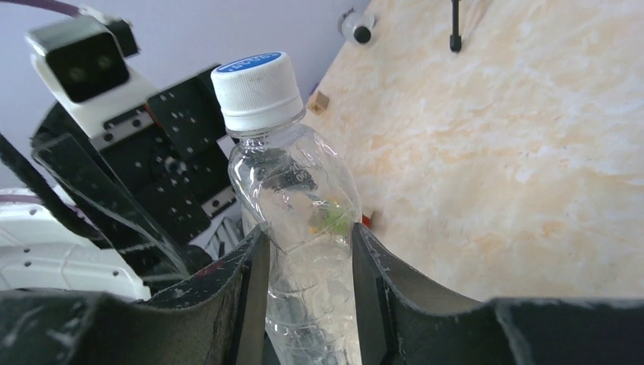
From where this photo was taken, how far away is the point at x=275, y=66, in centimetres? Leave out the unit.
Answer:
11.1
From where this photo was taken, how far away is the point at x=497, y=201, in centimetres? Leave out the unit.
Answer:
29.1
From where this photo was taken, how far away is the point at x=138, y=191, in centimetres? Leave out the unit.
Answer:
22.5
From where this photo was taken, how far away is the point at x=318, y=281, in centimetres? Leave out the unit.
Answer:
13.6
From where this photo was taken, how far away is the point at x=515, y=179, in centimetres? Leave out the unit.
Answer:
28.8
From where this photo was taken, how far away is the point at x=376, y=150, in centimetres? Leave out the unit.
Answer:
46.6
